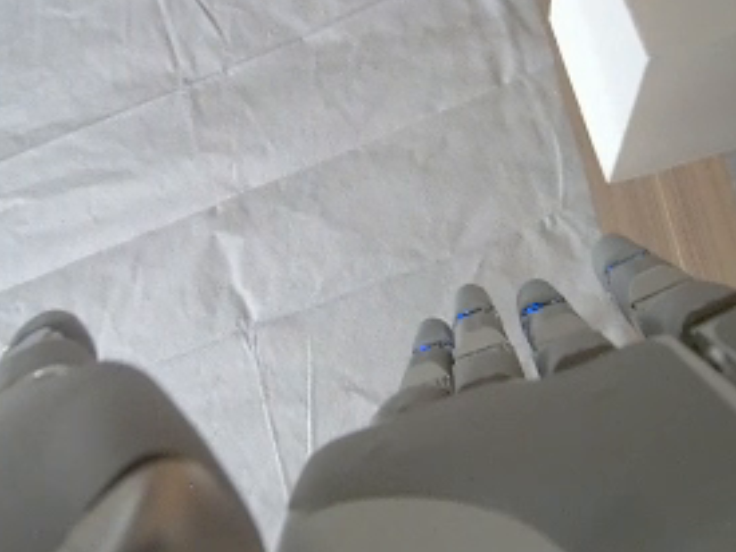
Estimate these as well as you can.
Question: How far away does the spot at <38, 76> sit from the point where this was shot?
[1] 23.5 inches [2] 12.9 inches
Answer: 1

Question: how far away is the spot at <164, 266> from the spot at <713, 60>
[1] 36.7 inches [2] 20.0 inches [3] 5.9 inches [4] 10.9 inches
Answer: 2

Question: How far do you reckon the spot at <38, 76> is from the spot at <485, 108>?
[1] 37.8 inches [2] 18.2 inches [3] 8.8 inches [4] 4.2 inches
Answer: 2

Question: Along the viewing direction, how far away is the spot at <124, 12>?
[1] 46.6 inches [2] 22.9 inches
Answer: 2

Question: From the camera's point of view, which is nearer: the spot at <713, 60> or the spot at <164, 266>?
[1] the spot at <713, 60> [2] the spot at <164, 266>
Answer: 1

Question: Tell me if the spot at <485, 108> is nearer to the camera than 31 inches.
[1] Yes [2] No
Answer: 1

